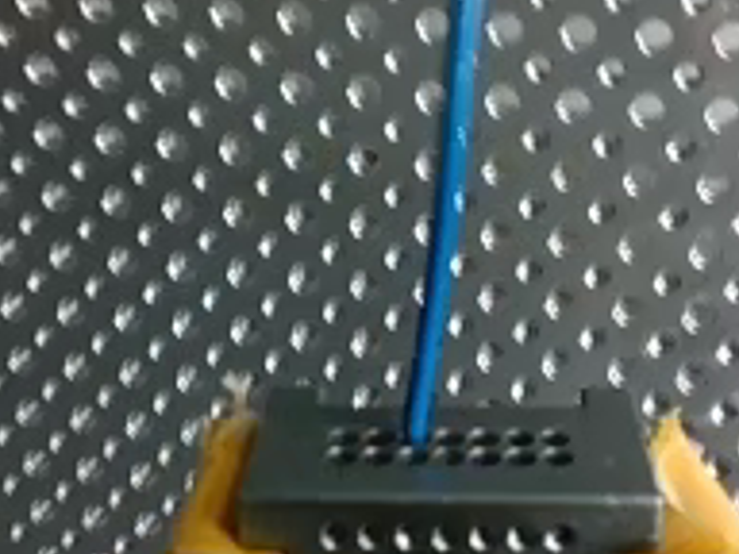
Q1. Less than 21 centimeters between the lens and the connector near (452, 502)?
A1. Yes

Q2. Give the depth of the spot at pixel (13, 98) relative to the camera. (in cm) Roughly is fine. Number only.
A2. 36

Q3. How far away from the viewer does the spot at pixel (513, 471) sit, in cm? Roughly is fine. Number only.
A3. 12

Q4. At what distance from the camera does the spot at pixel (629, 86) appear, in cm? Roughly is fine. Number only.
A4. 31

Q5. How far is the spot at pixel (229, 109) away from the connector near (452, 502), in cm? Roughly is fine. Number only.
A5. 25

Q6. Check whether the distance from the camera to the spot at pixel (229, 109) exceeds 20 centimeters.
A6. Yes

